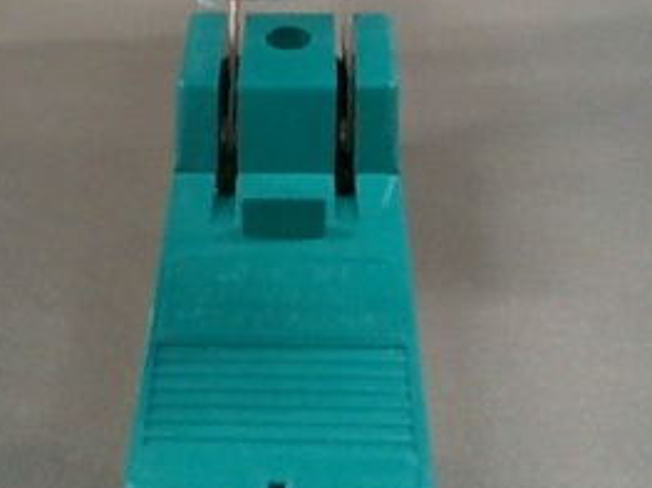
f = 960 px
* **farther object (the point at <159, 298> | the point at <432, 276>):** The point at <432, 276>
* **farther object (the point at <611, 11> | the load switch at <278, 338>):** The point at <611, 11>
* **farther object (the point at <365, 226> | the point at <415, 409>):** The point at <365, 226>
* **farther object (the point at <256, 229> | the point at <18, 206>):** The point at <18, 206>
* **3D dist the load switch at <278, 338> to the point at <18, 206>:** 96 mm
* **the point at <159, 298> → the point at <611, 11> length:** 192 mm
